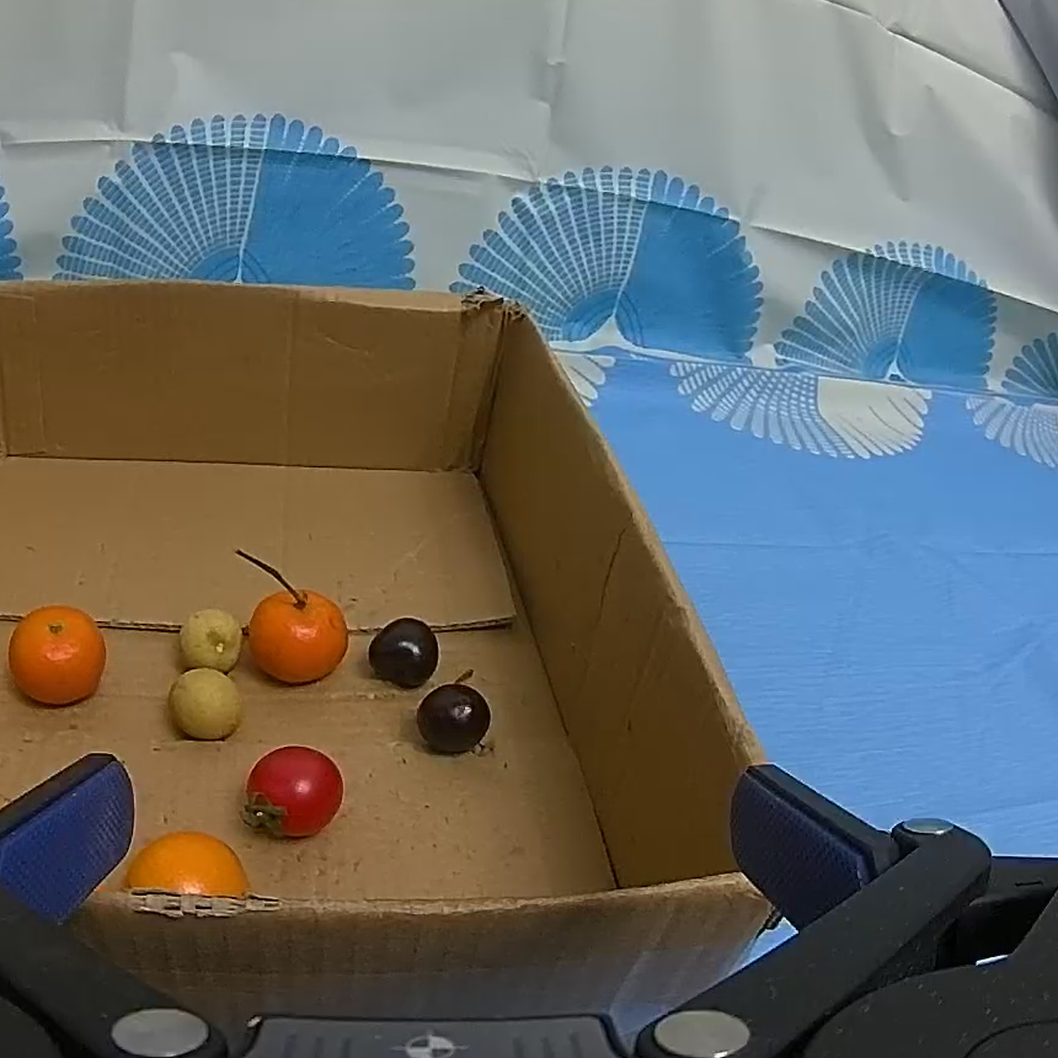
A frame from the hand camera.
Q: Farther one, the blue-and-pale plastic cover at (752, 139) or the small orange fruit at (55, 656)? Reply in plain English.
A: Given the blue-and-pale plastic cover at (752, 139) and the small orange fruit at (55, 656), the farther one from the lens is the blue-and-pale plastic cover.
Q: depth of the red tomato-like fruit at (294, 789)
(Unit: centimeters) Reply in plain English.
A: The range from the camera to the red tomato-like fruit at (294, 789) is 29.8 centimeters.
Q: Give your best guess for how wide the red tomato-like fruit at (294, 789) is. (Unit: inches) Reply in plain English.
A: A grasp on the red tomato-like fruit at (294, 789) requires a jaw opening of about 1.3 inches.
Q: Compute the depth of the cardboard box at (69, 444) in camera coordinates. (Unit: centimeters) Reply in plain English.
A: Seen from the camera, the cardboard box at (69, 444) lies at a depth of 48.2 centimeters.
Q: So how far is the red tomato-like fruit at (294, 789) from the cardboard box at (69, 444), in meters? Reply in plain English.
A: The segment joining the red tomato-like fruit at (294, 789) and the cardboard box at (69, 444) has a length of 0.278 meters.
